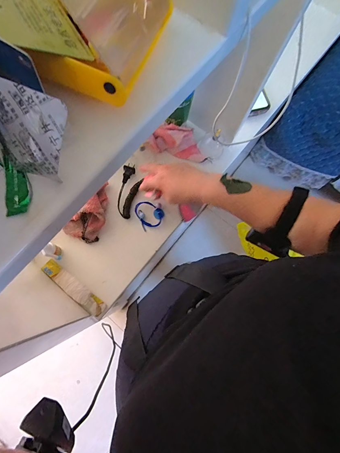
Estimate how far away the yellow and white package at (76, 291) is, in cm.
51.7
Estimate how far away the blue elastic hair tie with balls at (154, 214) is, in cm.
55.3
